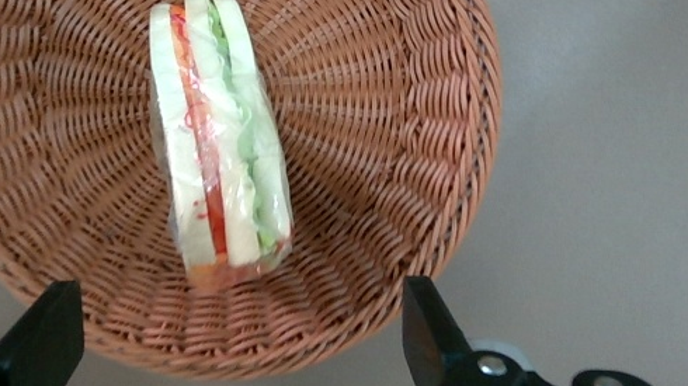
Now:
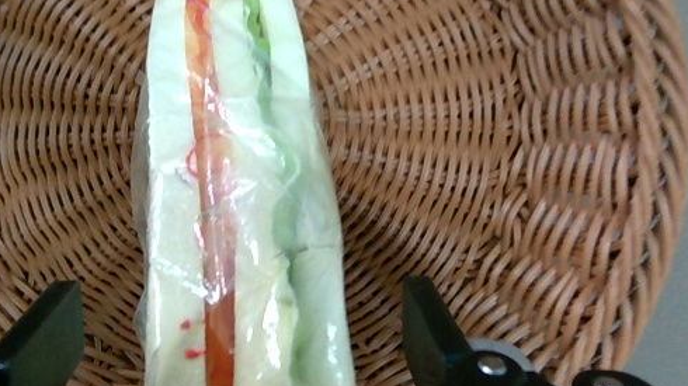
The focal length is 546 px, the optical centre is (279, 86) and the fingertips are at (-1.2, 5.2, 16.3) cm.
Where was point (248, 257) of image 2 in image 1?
[225, 165]
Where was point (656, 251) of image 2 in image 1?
[487, 142]
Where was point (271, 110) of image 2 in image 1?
[232, 83]
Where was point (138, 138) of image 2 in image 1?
[152, 113]
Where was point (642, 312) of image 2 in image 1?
[481, 180]
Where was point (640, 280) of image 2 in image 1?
[480, 161]
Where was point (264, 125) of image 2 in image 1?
[228, 93]
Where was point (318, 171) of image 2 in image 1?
[262, 115]
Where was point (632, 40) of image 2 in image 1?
[456, 8]
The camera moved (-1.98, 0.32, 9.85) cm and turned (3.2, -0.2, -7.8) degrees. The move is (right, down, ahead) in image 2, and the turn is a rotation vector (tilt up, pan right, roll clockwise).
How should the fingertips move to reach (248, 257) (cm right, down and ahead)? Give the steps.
Match in image 1: (225, 165)
Lens distortion: small
With the camera's turn undone = (225, 165) rotated by (-3.2, 0.2, 7.8) degrees = (214, 188)
Shift in y = 188 - 257 = -69 px
Pixels from centre = 188 - 86 = 102 px
Depth = (focal length * move down - pixels from centre * move ahead) / shift = (546 * 0.32 - 102 * 9.85) / (-69) = (174.72 - 1004.7) / (-69) = -829.98 / (-69) = 12.0 cm
Right of the camera = (x - centre x) * depth / focal length = (248 - 279) * 12.0 / 546 = -0.7 cm
Down from the camera = (y - centre y) * depth / focal length = (257 - 86) * 12.0 / 546 = 3.8 cm
From the fingertips = (right, down, depth) - fingertips = (-0.7, 3.8, 12.0) - (-1.2, 5.2, 16.3) = (0.5, -1.4, -4.3) cm
Is that point where the fingertips would close? no
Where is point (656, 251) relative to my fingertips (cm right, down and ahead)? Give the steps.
Match in image 1: (487, 142)
Lens distortion: small
With the camera's turn undone = (487, 142) rotated by (-3.2, 0.2, 7.8) degrees = (479, 201)
Shift in x = 479 - 656 = -177 px
Pixels from centre = 479 - 279 = 200 px
Depth = (focal length * move right - pixels from centre * move ahead) / shift = (546 * (-1.98) - 200 * 9.85) / (-177) = (-1081.08 - 1970) / (-177) = -3051.08 / (-177) = 17.2 cm
Right of the camera ~ 12.0 cm
Down from the camera ~ 5.3 cm
From the fingertips = (right, down, depth) - fingertips = (12.0, 5.3, 17.2) - (-1.2, 5.2, 16.3) = (13.2, 0.1, 0.9) cm
Is that point where the fingertips would close? no
